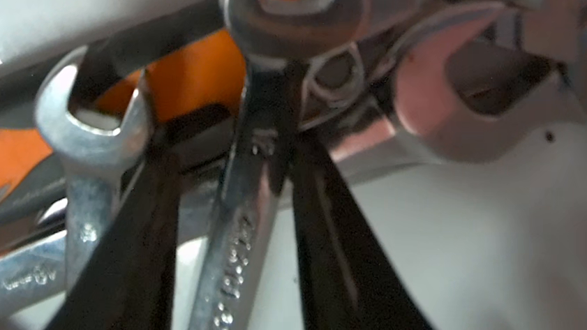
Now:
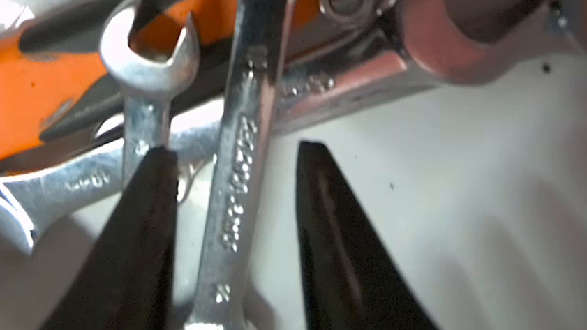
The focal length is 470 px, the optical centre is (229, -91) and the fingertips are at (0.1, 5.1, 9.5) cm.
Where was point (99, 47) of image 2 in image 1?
[37, 116]
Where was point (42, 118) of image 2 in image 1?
out of view
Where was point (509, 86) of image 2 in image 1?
[509, 160]
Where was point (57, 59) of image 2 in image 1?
out of view
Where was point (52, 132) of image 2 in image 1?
out of view
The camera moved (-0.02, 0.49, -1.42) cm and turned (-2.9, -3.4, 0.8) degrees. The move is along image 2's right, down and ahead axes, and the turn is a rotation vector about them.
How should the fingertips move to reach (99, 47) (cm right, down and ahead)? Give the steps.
Same point in image 1: (37, 116)
Lens distortion: small
With the camera's turn undone = (37, 116) rotated by (2.9, 3.4, -0.8) degrees = (75, 86)
Shift in y = 86 − 47 = 39 px
Pixels from centre = 86 − (-91) = 177 px
Depth = (focal length × move down − pixels from centre × move ahead) ÷ shift = (470 × 0.49 − 177 × (-1.42)) ÷ 39 = (230.3 − (-251.34)) ÷ 39 = 481.64 ÷ 39 = 12.3 cm
Right of the camera ≈ -3.4 cm
Down from the camera ≈ 3.4 cm
From the fingertips = (right, down, depth) − fingertips = (-3.4, 3.4, 12.3) − (0.1, 5.1, 9.5) = (-3.5, -1.7, 2.8) cm
Would the fingertips close on that exact spot? no
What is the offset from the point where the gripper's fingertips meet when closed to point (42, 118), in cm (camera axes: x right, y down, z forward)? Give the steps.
Same point in image 1: out of view, so can't triangulate
Depth ≈ 12.2 cm
Right of the camera ≈ -4.9 cm
Down from the camera ≈ 5.1 cm
From the fingertips = (right, down, depth) − fingertips = (-4.9, 5.1, 12.2) − (0.1, 5.1, 9.5) = (-5.0, 0.0, 2.7) cm
Would the fingertips close on that exact spot? no
